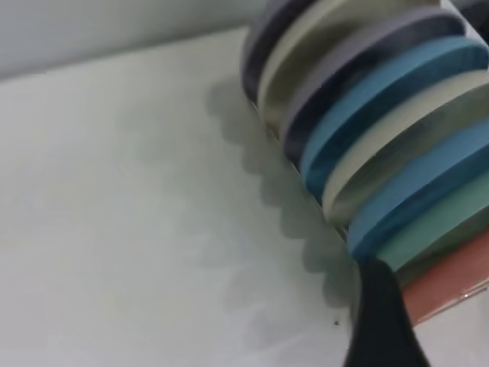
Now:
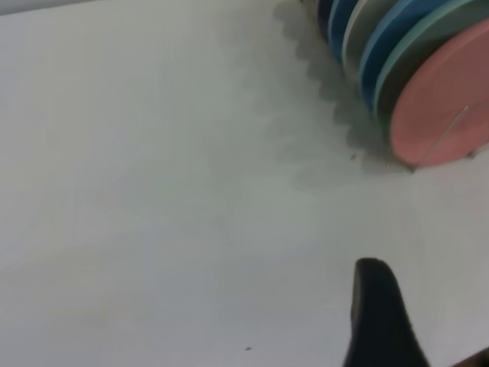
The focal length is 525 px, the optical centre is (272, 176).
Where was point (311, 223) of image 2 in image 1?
out of view
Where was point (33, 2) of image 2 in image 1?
out of view
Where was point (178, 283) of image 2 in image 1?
out of view
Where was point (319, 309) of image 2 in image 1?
out of view
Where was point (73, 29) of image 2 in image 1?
out of view
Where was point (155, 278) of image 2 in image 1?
out of view
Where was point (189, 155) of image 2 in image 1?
out of view
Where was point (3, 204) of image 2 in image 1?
out of view
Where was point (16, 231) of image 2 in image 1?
out of view
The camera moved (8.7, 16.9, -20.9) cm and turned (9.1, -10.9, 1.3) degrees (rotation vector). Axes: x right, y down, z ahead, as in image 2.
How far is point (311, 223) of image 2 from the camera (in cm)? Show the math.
In image 1: out of view, so can't triangulate
Depth ≈ 43.4 cm
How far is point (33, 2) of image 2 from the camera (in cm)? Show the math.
In image 1: out of view, so can't triangulate
Depth ≈ 50.1 cm
